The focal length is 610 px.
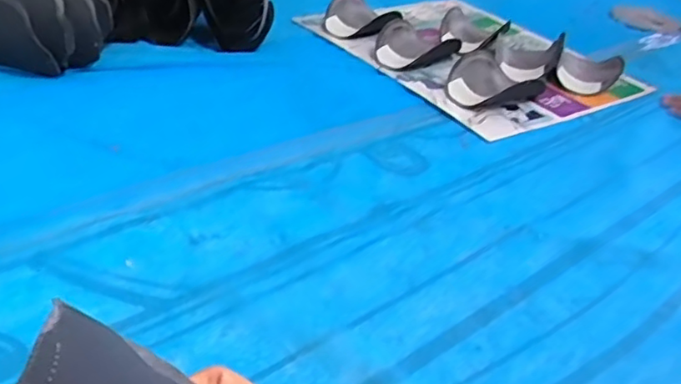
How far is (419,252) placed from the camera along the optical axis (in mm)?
572

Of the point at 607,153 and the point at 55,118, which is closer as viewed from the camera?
the point at 55,118

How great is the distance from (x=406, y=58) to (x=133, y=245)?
56.5cm

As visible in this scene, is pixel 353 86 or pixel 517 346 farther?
pixel 353 86

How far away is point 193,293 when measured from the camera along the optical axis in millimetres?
492

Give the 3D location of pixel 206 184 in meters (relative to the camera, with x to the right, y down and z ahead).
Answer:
(-0.137, -0.008, 0.621)

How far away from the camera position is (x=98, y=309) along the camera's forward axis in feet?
1.546

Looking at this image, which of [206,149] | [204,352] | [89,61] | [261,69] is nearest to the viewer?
[204,352]

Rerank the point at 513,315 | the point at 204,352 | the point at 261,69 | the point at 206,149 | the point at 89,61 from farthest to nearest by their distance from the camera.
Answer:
the point at 261,69
the point at 89,61
the point at 206,149
the point at 513,315
the point at 204,352

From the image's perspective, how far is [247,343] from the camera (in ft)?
1.509

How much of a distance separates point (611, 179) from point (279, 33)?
0.574 metres

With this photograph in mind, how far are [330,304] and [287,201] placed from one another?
145mm

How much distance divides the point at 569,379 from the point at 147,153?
0.461 metres

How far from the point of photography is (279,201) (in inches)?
23.79

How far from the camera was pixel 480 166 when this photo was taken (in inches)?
28.23

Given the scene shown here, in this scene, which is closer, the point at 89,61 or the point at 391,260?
the point at 391,260

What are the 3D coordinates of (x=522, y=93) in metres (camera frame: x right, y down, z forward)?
(0.265, -0.144, 0.884)

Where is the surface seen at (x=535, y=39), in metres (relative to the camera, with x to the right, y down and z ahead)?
(0.362, -0.283, 1.126)

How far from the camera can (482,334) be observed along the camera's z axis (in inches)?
19.23

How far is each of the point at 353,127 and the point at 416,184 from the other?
0.459 ft

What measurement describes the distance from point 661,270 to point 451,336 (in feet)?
0.799

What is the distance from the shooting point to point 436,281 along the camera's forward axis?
541mm

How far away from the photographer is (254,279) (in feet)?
1.689
